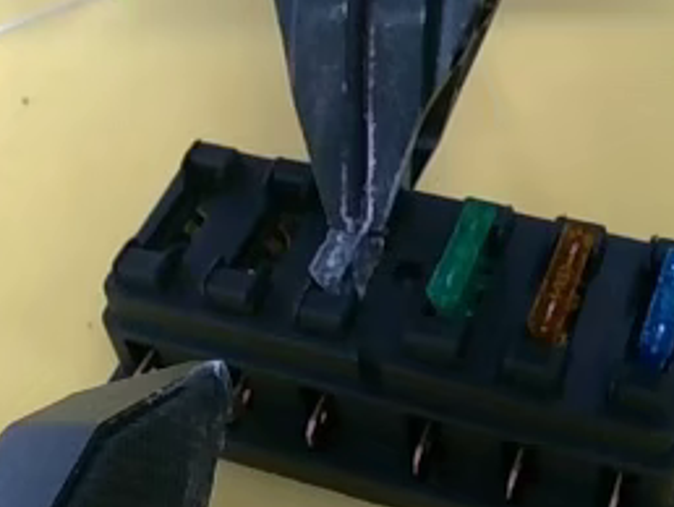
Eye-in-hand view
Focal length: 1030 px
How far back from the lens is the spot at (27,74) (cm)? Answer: 24.5 cm
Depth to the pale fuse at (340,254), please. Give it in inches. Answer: 5.9 in
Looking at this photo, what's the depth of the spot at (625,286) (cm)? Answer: 15.1 cm
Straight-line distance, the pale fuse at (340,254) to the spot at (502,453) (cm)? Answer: 3.8 cm
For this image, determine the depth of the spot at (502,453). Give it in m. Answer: 0.150 m
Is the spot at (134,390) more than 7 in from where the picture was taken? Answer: no
